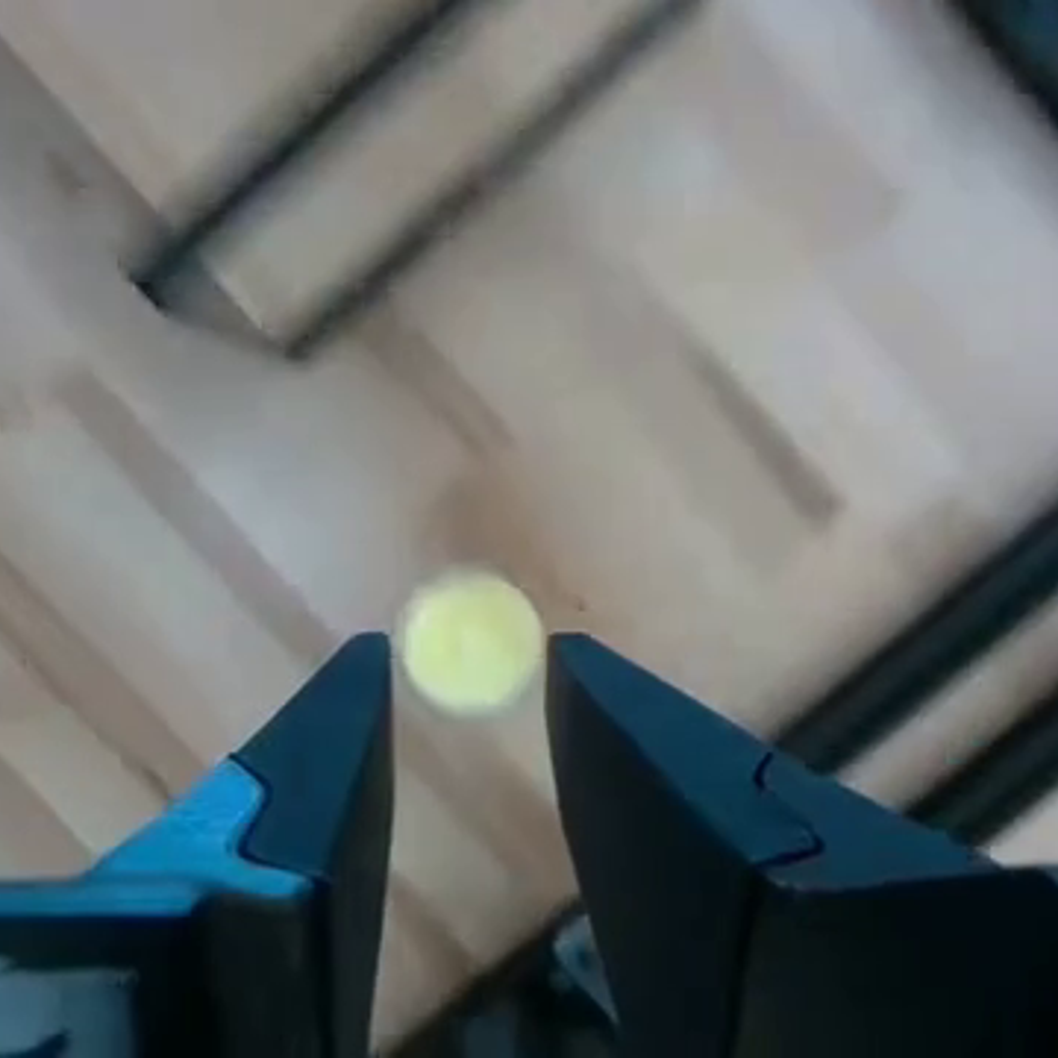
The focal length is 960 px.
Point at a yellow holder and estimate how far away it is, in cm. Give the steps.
Location: (471, 639)
Edges: (427, 700), (514, 585)
Size in the image = √((514 − 427)² + (700 − 585)²) = 144 px
Actual size ≈ 4.9 cm
Depth = focal length × actual size ÷ size in the image = 960 × 4.9 ÷ 144 = 32.7 cm
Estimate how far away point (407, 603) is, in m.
0.361
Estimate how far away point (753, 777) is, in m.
0.071
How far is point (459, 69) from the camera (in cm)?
30.2
